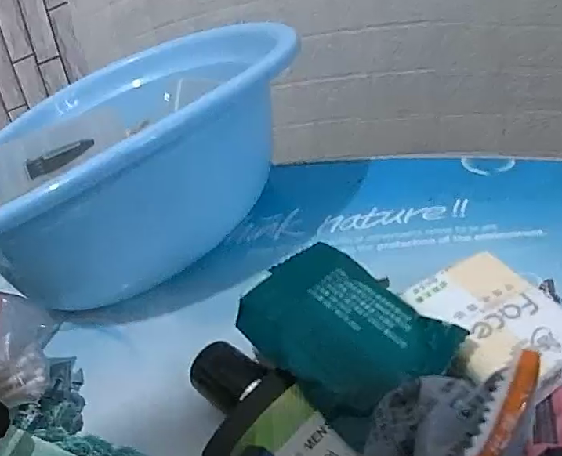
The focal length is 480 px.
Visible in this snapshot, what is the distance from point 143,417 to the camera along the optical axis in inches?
7.58

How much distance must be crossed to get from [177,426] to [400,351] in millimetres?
100

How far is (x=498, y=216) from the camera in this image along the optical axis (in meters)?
0.237

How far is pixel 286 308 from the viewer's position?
171mm

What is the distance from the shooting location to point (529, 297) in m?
0.158

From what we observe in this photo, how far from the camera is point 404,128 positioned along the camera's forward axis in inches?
29.80

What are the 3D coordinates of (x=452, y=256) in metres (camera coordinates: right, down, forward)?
(0.082, 0.013, 0.220)

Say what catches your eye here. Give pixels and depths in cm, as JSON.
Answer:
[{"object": "teal pouch", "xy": [349, 332], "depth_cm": 15.4}, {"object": "cream carton", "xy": [505, 323], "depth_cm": 15.1}, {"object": "green label", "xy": [294, 449], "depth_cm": 13.6}]

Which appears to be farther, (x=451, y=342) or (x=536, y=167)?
(x=536, y=167)

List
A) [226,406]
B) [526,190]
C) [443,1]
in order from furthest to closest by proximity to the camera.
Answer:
[443,1] → [526,190] → [226,406]

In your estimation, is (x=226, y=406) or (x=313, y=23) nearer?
(x=226, y=406)

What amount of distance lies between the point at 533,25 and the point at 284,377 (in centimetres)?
65.5

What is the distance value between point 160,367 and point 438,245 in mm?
147

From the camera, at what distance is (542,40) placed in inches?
23.43

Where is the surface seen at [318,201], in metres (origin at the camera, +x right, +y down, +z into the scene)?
(0.022, -0.016, 0.289)

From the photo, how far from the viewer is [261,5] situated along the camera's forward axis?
27.36 inches

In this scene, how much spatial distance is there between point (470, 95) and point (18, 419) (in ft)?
2.314

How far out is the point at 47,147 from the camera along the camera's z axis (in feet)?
0.889
